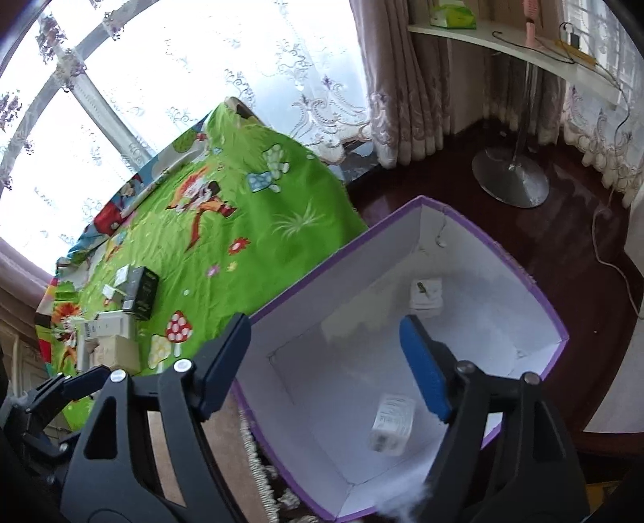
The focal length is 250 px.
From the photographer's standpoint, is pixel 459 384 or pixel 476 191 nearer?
pixel 459 384

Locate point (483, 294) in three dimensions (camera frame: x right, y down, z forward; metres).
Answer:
(0.205, 0.057, 0.273)

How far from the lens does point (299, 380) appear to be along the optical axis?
310mm

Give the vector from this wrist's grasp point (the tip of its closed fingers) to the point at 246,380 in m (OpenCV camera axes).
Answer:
(-0.091, 0.112, 0.116)

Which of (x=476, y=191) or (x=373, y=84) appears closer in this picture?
(x=373, y=84)

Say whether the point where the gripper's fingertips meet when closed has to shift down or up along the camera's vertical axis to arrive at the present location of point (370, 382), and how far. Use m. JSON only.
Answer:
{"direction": "down", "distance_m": 0.133}

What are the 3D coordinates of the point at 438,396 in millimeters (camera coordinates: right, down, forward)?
(37, 47, 65)

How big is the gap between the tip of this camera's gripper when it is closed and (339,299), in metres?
0.207

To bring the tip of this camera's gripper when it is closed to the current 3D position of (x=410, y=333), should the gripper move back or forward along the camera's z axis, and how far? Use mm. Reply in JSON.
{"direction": "back", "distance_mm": 31}

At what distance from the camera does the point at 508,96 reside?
84.6 cm

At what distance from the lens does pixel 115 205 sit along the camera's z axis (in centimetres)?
55.6

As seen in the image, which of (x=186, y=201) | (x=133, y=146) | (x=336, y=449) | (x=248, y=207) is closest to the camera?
(x=336, y=449)

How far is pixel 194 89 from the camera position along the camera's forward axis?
0.552 m

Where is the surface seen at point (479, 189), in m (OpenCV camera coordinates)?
(0.695, -0.278, 0.947)

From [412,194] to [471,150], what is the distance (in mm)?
484

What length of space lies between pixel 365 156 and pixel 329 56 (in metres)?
0.523

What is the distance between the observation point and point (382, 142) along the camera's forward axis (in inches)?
37.29

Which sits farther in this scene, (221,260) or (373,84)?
(373,84)

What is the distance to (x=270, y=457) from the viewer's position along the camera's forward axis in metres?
0.169

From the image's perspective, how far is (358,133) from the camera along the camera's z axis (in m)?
1.041

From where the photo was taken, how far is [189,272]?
1.112 feet

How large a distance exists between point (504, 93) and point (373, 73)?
0.843 m

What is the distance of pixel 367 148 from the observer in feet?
3.707

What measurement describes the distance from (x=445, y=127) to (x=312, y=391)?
46.47 inches

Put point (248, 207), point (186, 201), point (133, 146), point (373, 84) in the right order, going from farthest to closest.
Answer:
point (373, 84) → point (133, 146) → point (186, 201) → point (248, 207)

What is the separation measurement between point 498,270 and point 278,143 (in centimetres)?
33.5

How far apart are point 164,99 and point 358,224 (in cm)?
71.0
